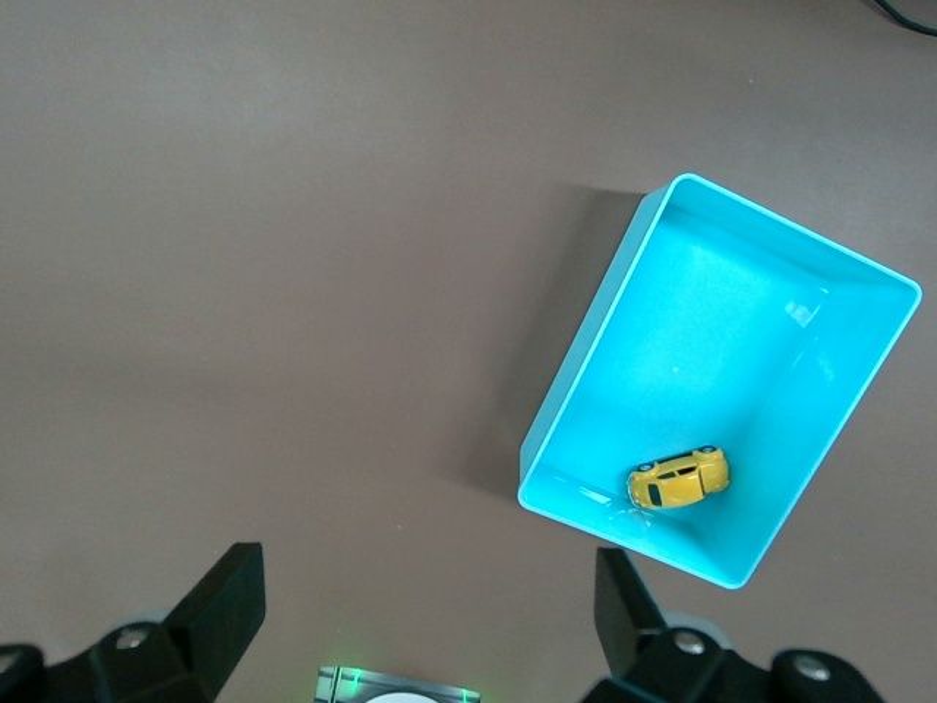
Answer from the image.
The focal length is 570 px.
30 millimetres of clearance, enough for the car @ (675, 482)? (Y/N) N.
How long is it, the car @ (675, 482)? The longest visible dimension of the car @ (675, 482) is 106 millimetres.
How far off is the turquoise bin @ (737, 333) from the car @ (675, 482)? Taking depth into account, the car @ (675, 482) and the turquoise bin @ (737, 333) are 168 millimetres apart.
